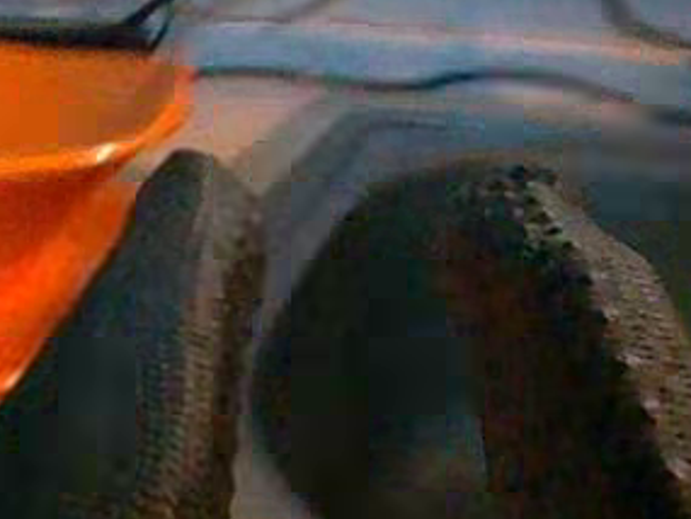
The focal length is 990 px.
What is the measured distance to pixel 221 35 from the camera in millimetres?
581

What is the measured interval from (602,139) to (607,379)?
1.469 ft

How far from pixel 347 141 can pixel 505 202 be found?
0.386m

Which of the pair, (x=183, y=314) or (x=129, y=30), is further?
(x=129, y=30)

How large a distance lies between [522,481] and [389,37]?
19.87 inches

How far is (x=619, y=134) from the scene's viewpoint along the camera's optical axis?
0.506m

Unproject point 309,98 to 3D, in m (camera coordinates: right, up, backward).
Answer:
(-0.021, 0.091, -0.538)

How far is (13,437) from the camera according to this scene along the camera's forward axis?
0.214ft

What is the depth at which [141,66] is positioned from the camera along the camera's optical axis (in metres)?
0.340

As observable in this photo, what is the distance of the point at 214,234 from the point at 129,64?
0.278 meters

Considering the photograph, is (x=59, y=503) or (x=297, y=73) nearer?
(x=59, y=503)

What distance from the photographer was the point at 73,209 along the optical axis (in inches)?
10.57

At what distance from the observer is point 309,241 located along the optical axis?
1.210ft

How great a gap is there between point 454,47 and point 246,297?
49.8 cm

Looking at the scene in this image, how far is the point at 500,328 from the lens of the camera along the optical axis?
0.287 ft

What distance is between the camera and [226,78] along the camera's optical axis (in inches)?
22.22

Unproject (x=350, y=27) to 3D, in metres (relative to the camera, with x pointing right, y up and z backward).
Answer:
(0.002, 0.140, -0.572)

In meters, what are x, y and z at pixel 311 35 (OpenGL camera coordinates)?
(-0.021, 0.135, -0.572)

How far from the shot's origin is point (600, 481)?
70 millimetres

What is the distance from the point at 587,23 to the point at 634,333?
50.9 cm
